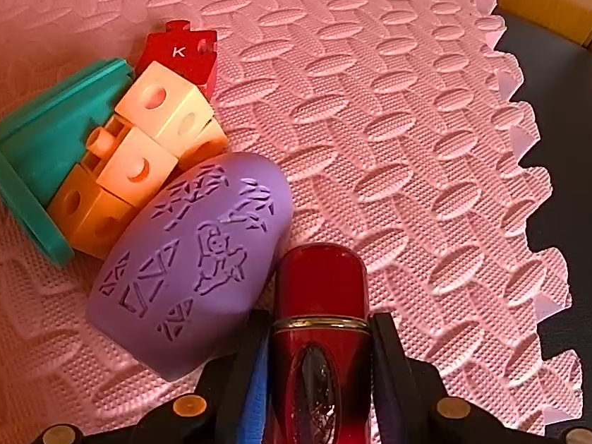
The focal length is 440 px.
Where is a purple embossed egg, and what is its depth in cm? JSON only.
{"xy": [178, 284], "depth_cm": 10.2}
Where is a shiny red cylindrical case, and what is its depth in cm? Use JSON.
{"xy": [319, 339], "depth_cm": 10.4}
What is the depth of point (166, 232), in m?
0.108
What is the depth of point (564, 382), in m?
0.136
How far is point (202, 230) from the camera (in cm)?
10.9
